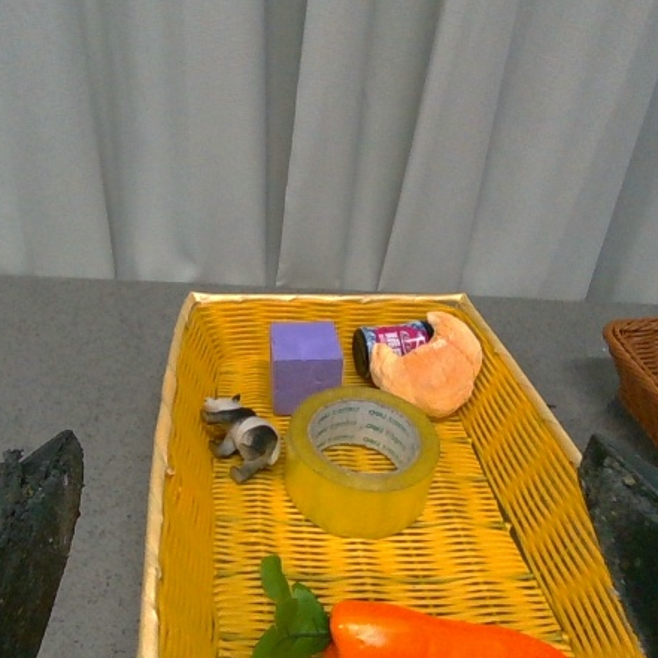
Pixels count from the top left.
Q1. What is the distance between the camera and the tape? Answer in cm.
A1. 39.9

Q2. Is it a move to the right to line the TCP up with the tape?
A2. yep

